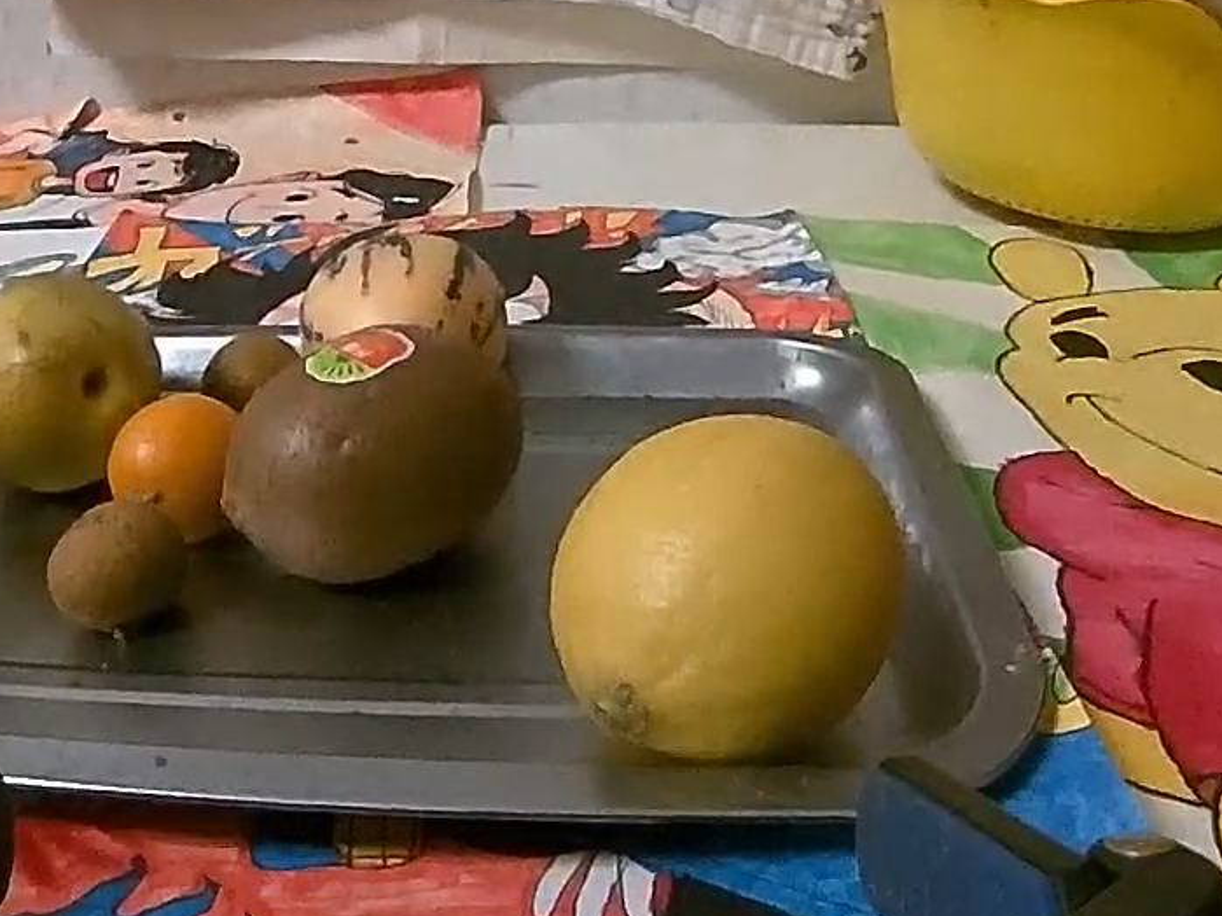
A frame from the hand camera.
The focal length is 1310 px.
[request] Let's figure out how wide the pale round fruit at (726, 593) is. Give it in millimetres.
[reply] 55 mm
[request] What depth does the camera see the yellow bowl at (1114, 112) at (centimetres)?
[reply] 40.8 cm
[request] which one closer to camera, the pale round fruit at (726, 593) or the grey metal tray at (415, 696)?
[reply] The pale round fruit
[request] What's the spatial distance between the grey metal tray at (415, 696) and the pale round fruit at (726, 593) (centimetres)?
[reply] 7.7 cm
